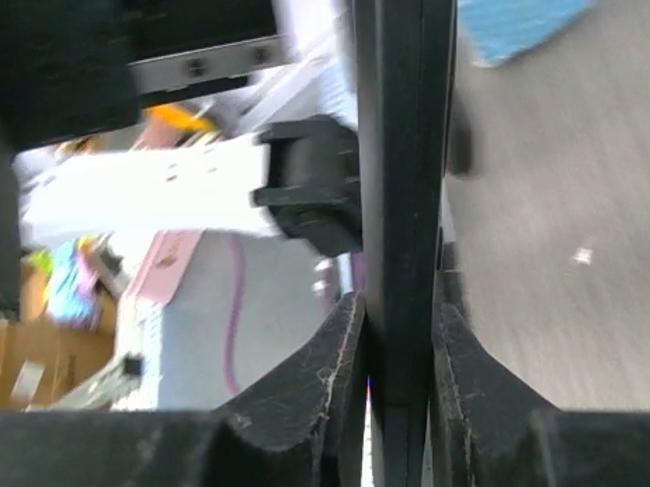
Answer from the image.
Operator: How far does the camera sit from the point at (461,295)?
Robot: 46.2 centimeters.
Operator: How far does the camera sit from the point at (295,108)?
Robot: 72.2 centimeters.
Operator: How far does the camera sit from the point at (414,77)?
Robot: 7.7 centimeters.
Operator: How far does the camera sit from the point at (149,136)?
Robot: 77.0 centimeters.
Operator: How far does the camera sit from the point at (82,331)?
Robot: 261.9 centimeters.
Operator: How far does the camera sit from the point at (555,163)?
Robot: 42.7 centimeters.
